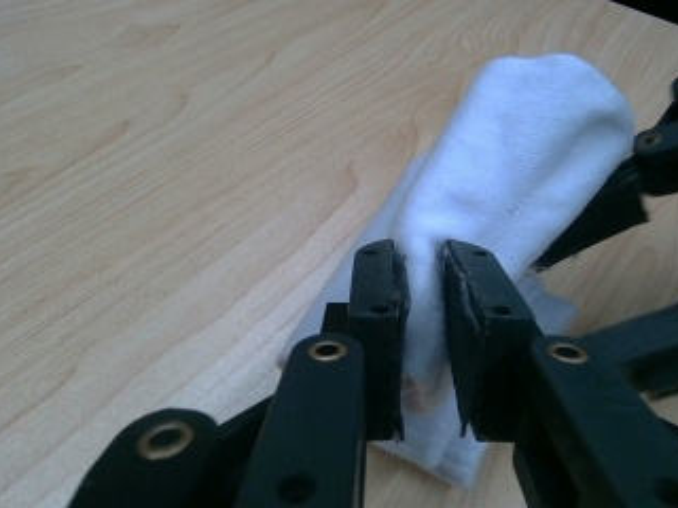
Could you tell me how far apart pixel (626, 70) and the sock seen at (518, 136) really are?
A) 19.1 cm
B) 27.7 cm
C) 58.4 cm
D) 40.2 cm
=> B
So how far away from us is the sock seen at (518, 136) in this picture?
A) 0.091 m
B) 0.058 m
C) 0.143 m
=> A
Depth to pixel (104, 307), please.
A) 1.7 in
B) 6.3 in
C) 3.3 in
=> B
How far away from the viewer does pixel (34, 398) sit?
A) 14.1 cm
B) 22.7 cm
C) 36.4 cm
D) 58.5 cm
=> A
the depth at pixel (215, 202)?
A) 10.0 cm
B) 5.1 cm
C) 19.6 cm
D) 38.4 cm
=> C
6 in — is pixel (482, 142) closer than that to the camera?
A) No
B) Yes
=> B
